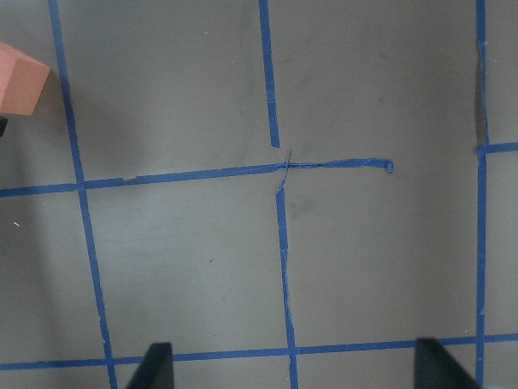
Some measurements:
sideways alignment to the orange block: Left 10.9 inches.
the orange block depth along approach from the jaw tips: 11.0 inches.
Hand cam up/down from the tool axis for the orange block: Up.
